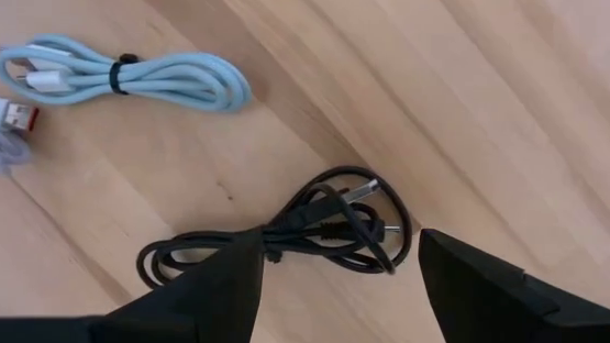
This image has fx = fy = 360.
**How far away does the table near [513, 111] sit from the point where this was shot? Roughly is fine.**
Roughly 15 cm.

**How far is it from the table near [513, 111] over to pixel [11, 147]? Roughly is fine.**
I get 22 cm.

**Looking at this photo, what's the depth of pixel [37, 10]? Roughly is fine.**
Close to 17 cm.

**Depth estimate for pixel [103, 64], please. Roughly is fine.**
Pixel [103, 64] sits about 16 cm away.

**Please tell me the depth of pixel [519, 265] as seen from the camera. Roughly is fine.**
16 cm.

